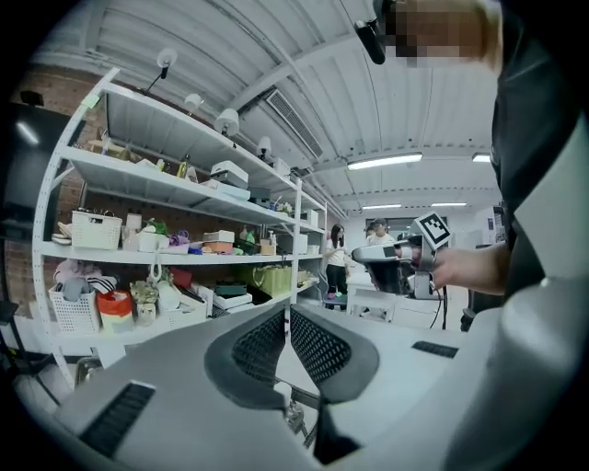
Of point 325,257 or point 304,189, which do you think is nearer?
point 325,257

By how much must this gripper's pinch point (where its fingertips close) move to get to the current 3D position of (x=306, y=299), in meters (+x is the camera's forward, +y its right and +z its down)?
(2.180, 0.267, 1.073)

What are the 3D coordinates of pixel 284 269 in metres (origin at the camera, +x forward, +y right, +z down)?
(1.420, -0.056, 0.355)

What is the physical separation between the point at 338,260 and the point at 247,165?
187.4 cm

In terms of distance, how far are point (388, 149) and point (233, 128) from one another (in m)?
2.43

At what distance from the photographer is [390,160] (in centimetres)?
168.2

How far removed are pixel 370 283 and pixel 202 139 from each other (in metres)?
1.89

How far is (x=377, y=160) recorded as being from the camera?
1.75m

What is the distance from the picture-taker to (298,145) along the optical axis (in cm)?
177.6

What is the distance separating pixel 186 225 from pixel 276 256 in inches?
35.40

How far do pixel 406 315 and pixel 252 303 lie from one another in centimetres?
248.6

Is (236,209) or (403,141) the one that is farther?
(403,141)

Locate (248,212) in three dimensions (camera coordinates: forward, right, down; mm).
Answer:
(1196, -365, -196)

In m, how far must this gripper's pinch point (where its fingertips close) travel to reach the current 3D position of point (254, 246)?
1.03

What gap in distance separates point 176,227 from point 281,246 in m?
1.20

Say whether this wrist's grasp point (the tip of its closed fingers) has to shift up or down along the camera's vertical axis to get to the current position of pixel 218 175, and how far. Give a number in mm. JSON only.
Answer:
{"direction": "up", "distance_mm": 491}

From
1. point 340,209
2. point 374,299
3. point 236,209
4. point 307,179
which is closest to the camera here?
point 236,209

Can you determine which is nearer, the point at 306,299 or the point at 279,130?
the point at 279,130

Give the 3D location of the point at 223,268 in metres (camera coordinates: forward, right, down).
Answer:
(1.440, -0.745, 0.369)

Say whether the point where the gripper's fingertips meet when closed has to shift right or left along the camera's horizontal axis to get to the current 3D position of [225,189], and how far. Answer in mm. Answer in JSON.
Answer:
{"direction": "left", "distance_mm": 430}

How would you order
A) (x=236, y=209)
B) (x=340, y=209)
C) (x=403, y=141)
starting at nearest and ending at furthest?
(x=236, y=209) < (x=403, y=141) < (x=340, y=209)

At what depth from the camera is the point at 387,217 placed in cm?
482.0

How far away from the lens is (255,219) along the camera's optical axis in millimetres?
1499

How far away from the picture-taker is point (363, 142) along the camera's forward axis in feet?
6.03

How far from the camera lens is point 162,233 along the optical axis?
629 mm

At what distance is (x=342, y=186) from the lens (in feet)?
11.50

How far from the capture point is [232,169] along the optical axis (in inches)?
35.98
